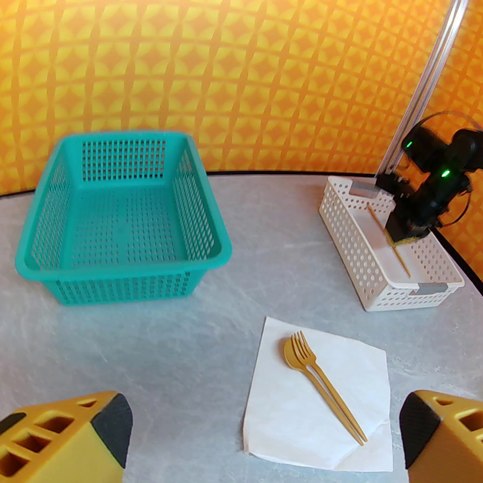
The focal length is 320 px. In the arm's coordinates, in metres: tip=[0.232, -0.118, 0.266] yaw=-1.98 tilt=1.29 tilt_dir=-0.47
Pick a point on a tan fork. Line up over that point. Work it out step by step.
Tan fork: pixel (304, 354)
Where the gripper would land: (187, 471)
Offset right in the picture ~ 0.143 m
Offset up in the picture ~ 0.159 m
Picture right, in the arm's axes = (cos(yaw), sin(yaw)) = (cos(-1.98), sin(-1.98)) = (-0.398, -0.917)
Picture up, in the arm's axes = (-sin(yaw), cos(yaw)) = (0.917, -0.398)
Move = offset right * picture right + offset up * picture up = 0.143 * (-0.398, -0.917) + 0.159 * (0.917, -0.398) = (0.089, -0.194) m
New position = tip + move = (0.232, -0.118) + (0.089, -0.194) = (0.321, -0.312) m
Distance to move = sqrt(0.089**2 + (-0.194)**2) = 0.213 m
Lined up to begin with (within 0.02 m)? 0.213 >= 0.02, so no
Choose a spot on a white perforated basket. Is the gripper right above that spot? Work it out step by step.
White perforated basket: pixel (382, 284)
Where the gripper would land: (187, 471)
Offset right in the picture ~ 0.260 m
Offset up in the picture ~ 0.252 m
Picture right, in the arm's axes = (cos(yaw), sin(yaw)) = (cos(-1.98), sin(-1.98)) = (-0.398, -0.917)
Picture up, in the arm's axes = (-sin(yaw), cos(yaw)) = (0.917, -0.398)
Move = offset right * picture right + offset up * picture up = 0.260 * (-0.398, -0.917) + 0.252 * (0.917, -0.398) = (0.128, -0.339) m
New position = tip + move = (0.232, -0.118) + (0.128, -0.339) = (0.360, -0.457) m
Distance to move = sqrt(0.128**2 + (-0.339)**2) = 0.362 m
Lined up (within 0.02 m)? 0.362 >= 0.02, so no
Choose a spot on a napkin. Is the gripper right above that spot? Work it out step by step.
Napkin: pixel (290, 425)
Where the gripper would land: (187, 471)
Offset right in the picture ~ 0.118 m
Offset up in the picture ~ 0.062 m
Picture right, in the arm's axes = (cos(yaw), sin(yaw)) = (cos(-1.98), sin(-1.98)) = (-0.398, -0.917)
Picture up, in the arm's axes = (-sin(yaw), cos(yaw)) = (0.917, -0.398)
Move = offset right * picture right + offset up * picture up = 0.118 * (-0.398, -0.917) + 0.062 * (0.917, -0.398) = (0.010, -0.133) m
New position = tip + move = (0.232, -0.118) + (0.010, -0.133) = (0.242, -0.251) m
Distance to move = sqrt(0.010**2 + (-0.133)**2) = 0.133 m
Lined up (within 0.02 m)? 0.133 >= 0.02, so no
